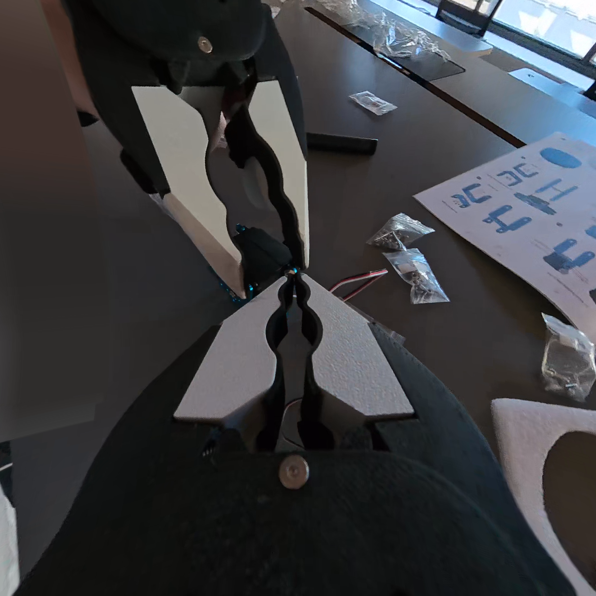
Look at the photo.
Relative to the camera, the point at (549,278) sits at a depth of 220 mm.
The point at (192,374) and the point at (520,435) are 205 mm apart.
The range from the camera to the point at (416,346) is 198 mm.
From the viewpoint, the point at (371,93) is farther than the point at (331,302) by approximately 277 mm.
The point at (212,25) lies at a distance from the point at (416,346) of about 224 mm.
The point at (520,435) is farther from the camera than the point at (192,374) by 85 mm.
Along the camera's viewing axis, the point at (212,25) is 110 mm out.
